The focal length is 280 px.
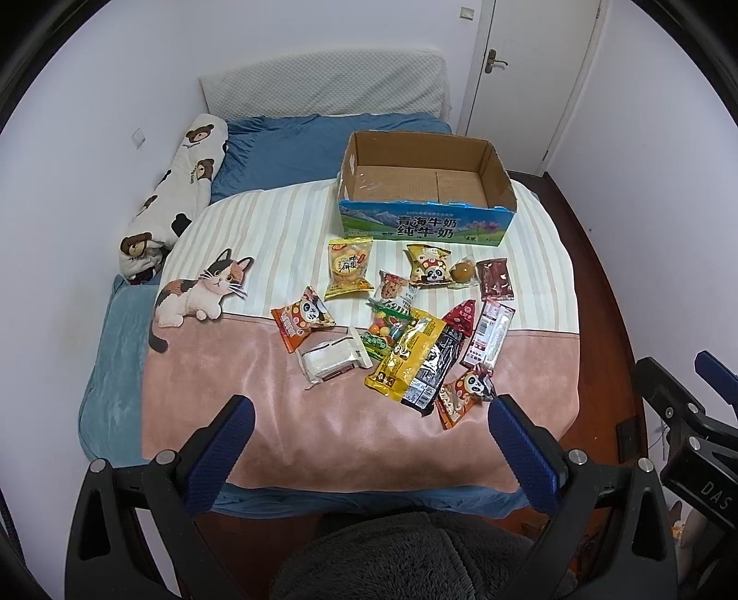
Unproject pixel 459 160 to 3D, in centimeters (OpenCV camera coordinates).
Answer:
(22.0, -38.1, 61.2)

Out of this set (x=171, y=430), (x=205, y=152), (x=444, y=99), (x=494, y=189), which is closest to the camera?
(x=171, y=430)

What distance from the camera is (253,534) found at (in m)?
0.818

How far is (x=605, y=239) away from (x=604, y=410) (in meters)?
1.150

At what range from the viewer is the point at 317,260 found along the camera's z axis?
1.718ft

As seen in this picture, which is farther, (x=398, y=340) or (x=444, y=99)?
(x=444, y=99)

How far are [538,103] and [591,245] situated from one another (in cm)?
112.4

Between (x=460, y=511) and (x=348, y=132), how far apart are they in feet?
5.758

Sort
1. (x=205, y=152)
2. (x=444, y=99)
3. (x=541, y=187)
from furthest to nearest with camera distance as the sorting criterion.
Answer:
(x=541, y=187), (x=444, y=99), (x=205, y=152)

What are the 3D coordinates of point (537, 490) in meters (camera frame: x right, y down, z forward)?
(0.055, 0.058, 0.068)

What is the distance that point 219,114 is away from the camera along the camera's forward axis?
4.313 ft

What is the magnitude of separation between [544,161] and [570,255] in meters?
0.941

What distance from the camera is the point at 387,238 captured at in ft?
1.798

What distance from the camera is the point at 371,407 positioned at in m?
0.425

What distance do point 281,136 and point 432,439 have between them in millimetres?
1628

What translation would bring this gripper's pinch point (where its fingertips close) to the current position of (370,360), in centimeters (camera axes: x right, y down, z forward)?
(-0.1, 4.3, 33.2)

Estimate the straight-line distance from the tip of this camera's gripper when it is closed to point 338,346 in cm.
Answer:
33.0

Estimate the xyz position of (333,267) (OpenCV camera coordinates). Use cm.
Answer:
(-6.8, -8.2, 49.8)

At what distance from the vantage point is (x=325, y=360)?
444 mm

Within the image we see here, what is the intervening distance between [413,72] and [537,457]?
1895mm

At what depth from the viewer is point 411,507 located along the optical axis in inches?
23.13

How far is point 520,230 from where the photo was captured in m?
0.554

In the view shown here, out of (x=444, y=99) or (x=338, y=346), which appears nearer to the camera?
(x=338, y=346)

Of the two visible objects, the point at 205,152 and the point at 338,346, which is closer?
the point at 338,346

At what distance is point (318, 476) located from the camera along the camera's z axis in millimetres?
401

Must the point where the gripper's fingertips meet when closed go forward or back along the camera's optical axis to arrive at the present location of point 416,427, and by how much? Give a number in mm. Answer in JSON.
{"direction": "forward", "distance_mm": 281}

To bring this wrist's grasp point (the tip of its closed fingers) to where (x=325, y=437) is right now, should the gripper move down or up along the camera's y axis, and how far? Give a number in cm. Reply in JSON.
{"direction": "down", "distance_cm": 15.9}
